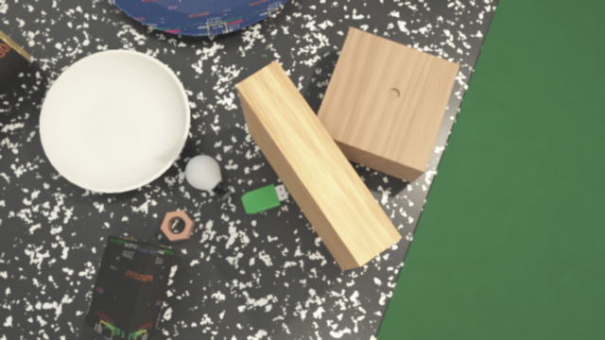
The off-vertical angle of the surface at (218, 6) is 90 deg.
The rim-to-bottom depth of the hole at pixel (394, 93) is 0.003 m.
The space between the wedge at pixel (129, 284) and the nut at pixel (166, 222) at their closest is 0.007 m.
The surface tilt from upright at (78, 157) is 56 deg.
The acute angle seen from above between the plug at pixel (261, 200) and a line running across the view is 19 deg.
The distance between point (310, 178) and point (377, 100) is 0.133 m.
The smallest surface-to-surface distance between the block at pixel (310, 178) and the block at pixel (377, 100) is 0.005 m.
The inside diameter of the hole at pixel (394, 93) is 0.010 m.
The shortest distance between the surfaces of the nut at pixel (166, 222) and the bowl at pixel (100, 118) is 0.033 m.
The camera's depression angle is 78 deg.
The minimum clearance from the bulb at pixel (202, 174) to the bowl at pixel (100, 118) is 0.011 m.
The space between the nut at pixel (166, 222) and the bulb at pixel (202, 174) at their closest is 0.024 m.
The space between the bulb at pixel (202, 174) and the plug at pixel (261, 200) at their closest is 0.011 m.
